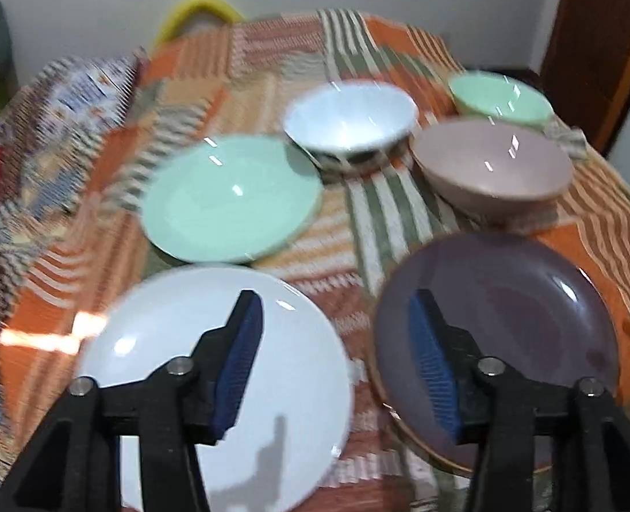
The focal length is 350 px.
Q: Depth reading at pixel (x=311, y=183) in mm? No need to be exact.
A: About 348 millimetres.
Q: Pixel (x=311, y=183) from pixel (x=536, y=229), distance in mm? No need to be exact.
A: About 221 millimetres.
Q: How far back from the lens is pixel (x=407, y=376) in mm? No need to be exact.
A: About 201 millimetres.
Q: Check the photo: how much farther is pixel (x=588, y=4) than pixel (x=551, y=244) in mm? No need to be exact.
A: About 928 millimetres.
